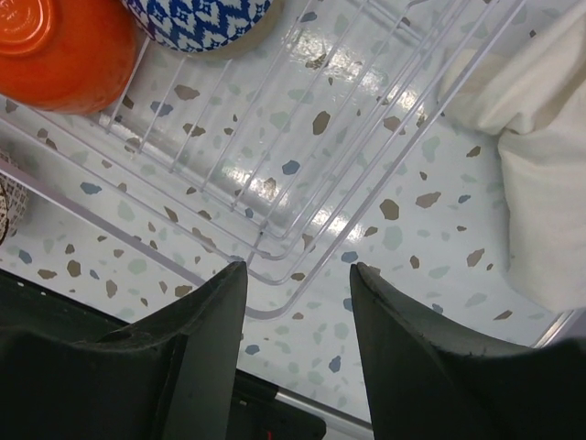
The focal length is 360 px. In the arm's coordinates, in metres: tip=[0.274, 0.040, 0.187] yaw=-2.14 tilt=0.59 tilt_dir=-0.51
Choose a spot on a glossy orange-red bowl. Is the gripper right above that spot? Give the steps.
Glossy orange-red bowl: at (68, 50)
Where the gripper would land: (306, 188)
Gap right in the picture ~ -0.138 m
Gap up in the picture ~ 0.098 m
Picture right, in the arm's axes = (cos(yaw), sin(yaw)) = (cos(-2.14), sin(-2.14)) = (-0.539, -0.842)
Picture up, in the arm's axes = (-sin(yaw), cos(yaw)) = (0.842, -0.539)
Move = gap right * picture right + gap up * picture up = -0.138 * (-0.539, -0.842) + 0.098 * (0.842, -0.539) = (0.157, 0.063) m
Goal = tip + move = (0.274, 0.040) + (0.157, 0.063) = (0.431, 0.103) m
Distance to move = sqrt(0.157**2 + 0.063**2) = 0.169 m
Lined up (within 0.02 m)? 0.169 >= 0.02, so no
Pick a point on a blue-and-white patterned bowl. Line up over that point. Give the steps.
Blue-and-white patterned bowl: at (189, 27)
Where the gripper would land: (306, 188)
Gap right in the picture ~ -0.068 m
Gap up in the picture ~ 0.112 m
Picture right, in the arm's axes = (cos(yaw), sin(yaw)) = (cos(-2.14), sin(-2.14)) = (-0.539, -0.842)
Picture up, in the arm's axes = (-sin(yaw), cos(yaw)) = (0.842, -0.539)
Move = gap right * picture right + gap up * picture up = -0.068 * (-0.539, -0.842) + 0.112 * (0.842, -0.539) = (0.131, -0.003) m
Goal = tip + move = (0.274, 0.040) + (0.131, -0.003) = (0.405, 0.037) m
Distance to move = sqrt(0.131**2 + (-0.003)**2) = 0.131 m
Lined up already (within 0.02 m)? 0.131 >= 0.02, so no
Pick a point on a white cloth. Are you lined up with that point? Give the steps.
White cloth: at (526, 98)
Where the gripper would land: (306, 188)
Gap right in the picture ~ 0.146 m
Gap up in the picture ~ 0.074 m
Picture right, in the arm's axes = (cos(yaw), sin(yaw)) = (cos(-2.14), sin(-2.14)) = (-0.539, -0.842)
Picture up, in the arm's axes = (-sin(yaw), cos(yaw)) = (0.842, -0.539)
Move = gap right * picture right + gap up * picture up = 0.146 * (-0.539, -0.842) + 0.074 * (0.842, -0.539) = (-0.016, -0.163) m
Goal = tip + move = (0.274, 0.040) + (-0.016, -0.163) = (0.258, -0.123) m
Distance to move = sqrt((-0.016)**2 + (-0.163)**2) = 0.164 m
Lined up (within 0.02 m)? 0.164 >= 0.02, so no
